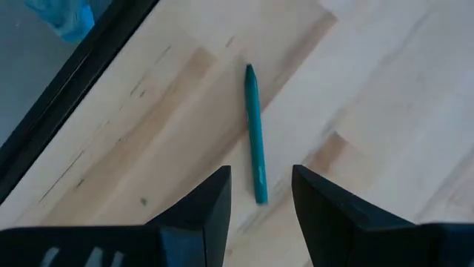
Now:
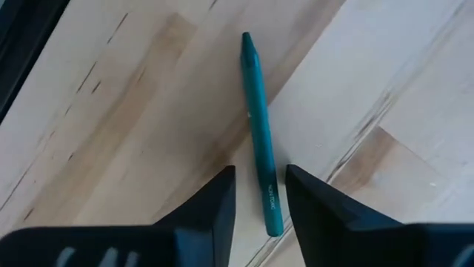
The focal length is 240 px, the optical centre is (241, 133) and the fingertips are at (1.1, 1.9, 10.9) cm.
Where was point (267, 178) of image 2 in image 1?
[258, 162]
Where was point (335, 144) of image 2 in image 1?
[306, 142]
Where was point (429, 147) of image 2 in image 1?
[368, 148]
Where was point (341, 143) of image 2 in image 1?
[310, 141]
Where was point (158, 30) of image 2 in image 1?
[189, 58]
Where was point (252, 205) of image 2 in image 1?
[245, 183]
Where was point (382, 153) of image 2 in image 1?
[337, 151]
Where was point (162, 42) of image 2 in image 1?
[191, 66]
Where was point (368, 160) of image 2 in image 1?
[328, 154]
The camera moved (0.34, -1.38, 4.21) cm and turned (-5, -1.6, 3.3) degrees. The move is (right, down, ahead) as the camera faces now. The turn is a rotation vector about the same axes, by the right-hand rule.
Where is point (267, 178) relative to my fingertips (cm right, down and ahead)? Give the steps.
In image 1: (258, 162)
Lens distortion: small
Corrected for the turn = (258, 162) rotated by (5, 1.6, -3.3) degrees = (266, 140)
Shift in y = 140 - 178 = -38 px
Pixels from centre = 140 - 133 = 7 px
Depth = (focal length * move down - pixels from centre * move ahead) / shift = (240 * (-1.38) - 7 * 4.21) / (-38) = (-331.2 - 29.47) / (-38) = -360.67 / (-38) = 9.5 cm
Right of the camera = (x - centre x) * depth / focal length = (267 - 241) * 9.5 / 240 = 1.0 cm
Down from the camera = (y - centre y) * depth / focal length = (178 - 133) * 9.5 / 240 = 1.8 cm
Offset = (right, down, depth) - fingertips = (1.0, 1.8, 9.5) - (1.1, 1.9, 10.9) = (-0.1, -0.1, -1.4) cm
Between the fingers? yes
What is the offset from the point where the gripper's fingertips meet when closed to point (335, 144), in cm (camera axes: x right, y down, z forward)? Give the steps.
In image 1: (306, 142)
Lens distortion: small
Corrected for the turn = (306, 142) rotated by (5, 1.6, -3.3) degrees = (313, 117)
Shift in y = 117 - 144 = -27 px
Pixels from centre = 117 - 133 = -16 px
Depth = (focal length * move down - pixels from centre * move ahead) / shift = (240 * (-1.38) - (-16) * 4.21) / (-27) = (-331.2 - (-67.36)) / (-27) = -263.84 / (-27) = 9.8 cm
Right of the camera = (x - centre x) * depth / focal length = (335 - 241) * 9.8 / 240 = 3.8 cm
Down from the camera = (y - centre y) * depth / focal length = (144 - 133) * 9.8 / 240 = 0.4 cm
Offset = (right, down, depth) - fingertips = (3.8, 0.4, 9.8) - (1.1, 1.9, 10.9) = (2.7, -1.5, -1.1) cm
Between the fingers? maybe
